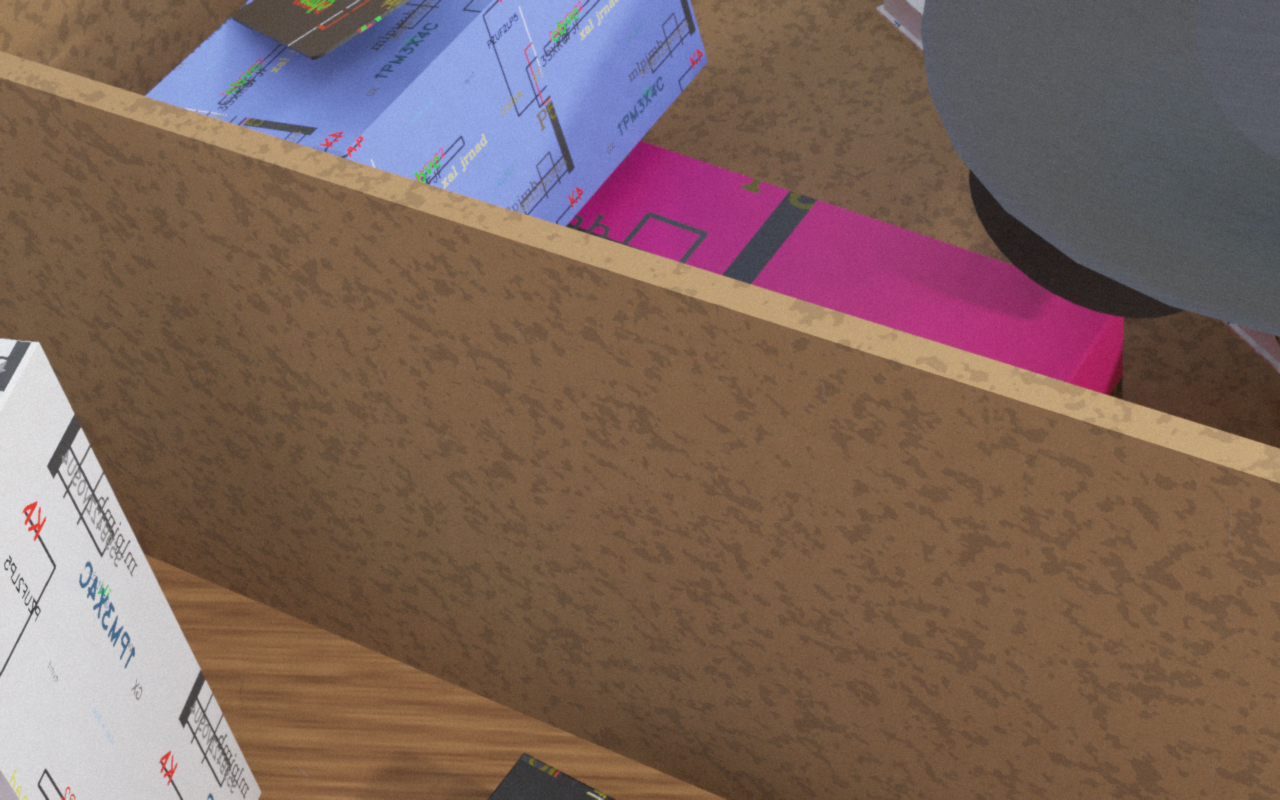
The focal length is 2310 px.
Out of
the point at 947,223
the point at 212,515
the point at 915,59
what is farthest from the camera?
the point at 915,59

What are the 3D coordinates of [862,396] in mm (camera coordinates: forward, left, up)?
(385, -37, 1)

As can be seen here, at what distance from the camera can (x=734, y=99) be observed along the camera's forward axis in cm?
67.5

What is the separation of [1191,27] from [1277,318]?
0.113 meters

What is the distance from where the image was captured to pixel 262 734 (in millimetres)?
552

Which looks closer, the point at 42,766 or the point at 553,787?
the point at 42,766

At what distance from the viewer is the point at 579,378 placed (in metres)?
0.426

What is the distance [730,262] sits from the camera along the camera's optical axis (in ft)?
1.893

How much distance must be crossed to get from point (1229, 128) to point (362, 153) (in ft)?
0.606

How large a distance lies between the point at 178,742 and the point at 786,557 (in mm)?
148

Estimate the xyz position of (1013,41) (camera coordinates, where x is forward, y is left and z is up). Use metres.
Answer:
(0.482, -0.078, 0.075)

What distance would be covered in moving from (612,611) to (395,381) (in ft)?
0.224

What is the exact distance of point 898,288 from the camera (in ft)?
1.847

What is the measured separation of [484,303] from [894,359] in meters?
0.087

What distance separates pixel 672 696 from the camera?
499 millimetres

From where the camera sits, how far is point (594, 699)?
1.706 feet

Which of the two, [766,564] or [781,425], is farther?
[766,564]

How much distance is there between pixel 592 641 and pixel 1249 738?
15.4 centimetres

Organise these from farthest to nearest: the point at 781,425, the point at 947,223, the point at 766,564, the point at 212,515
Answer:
the point at 947,223, the point at 212,515, the point at 766,564, the point at 781,425

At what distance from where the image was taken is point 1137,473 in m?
0.362

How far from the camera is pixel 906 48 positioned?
679mm

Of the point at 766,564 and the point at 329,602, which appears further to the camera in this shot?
the point at 329,602

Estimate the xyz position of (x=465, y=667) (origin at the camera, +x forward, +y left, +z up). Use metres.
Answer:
(0.543, 0.041, -0.063)
